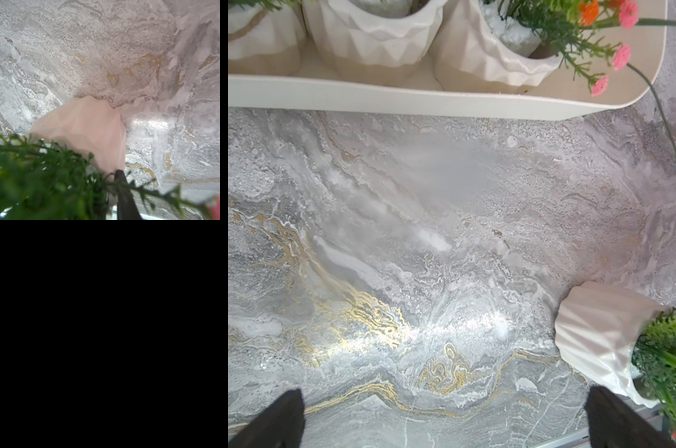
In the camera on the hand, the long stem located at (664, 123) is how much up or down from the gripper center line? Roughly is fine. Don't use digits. up: four centimetres
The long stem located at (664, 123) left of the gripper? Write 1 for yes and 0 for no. 0
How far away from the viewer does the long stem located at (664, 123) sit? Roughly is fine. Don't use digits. thirty-three centimetres
